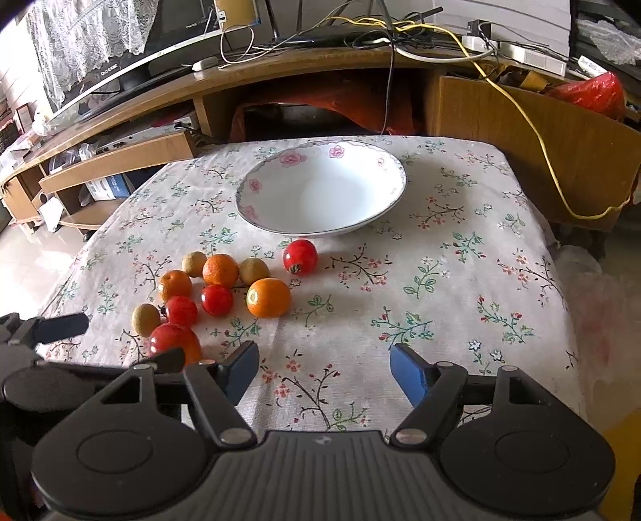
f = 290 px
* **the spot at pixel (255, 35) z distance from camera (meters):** 0.635
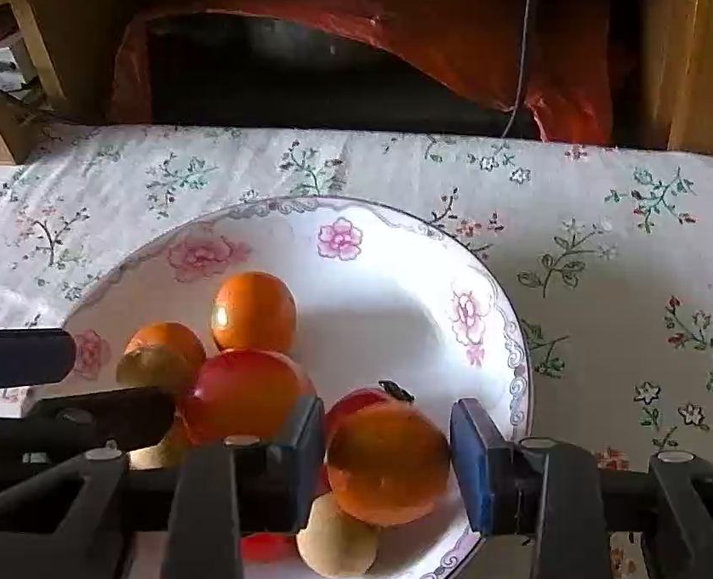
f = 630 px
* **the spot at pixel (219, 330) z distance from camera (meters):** 0.227
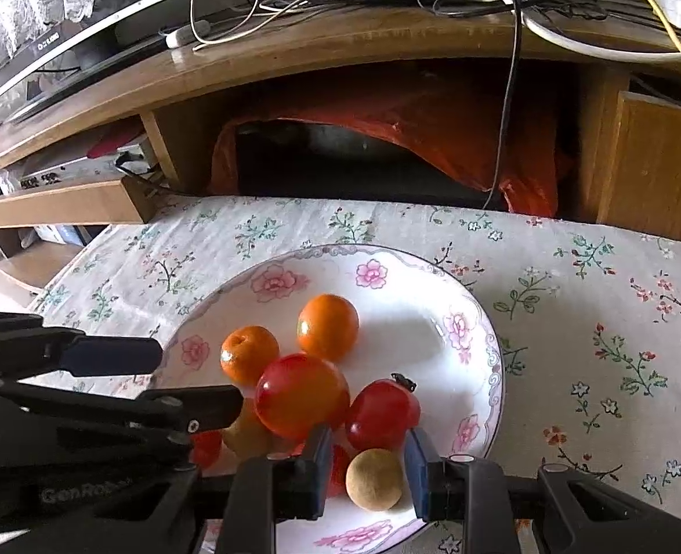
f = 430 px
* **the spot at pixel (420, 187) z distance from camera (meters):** 0.388
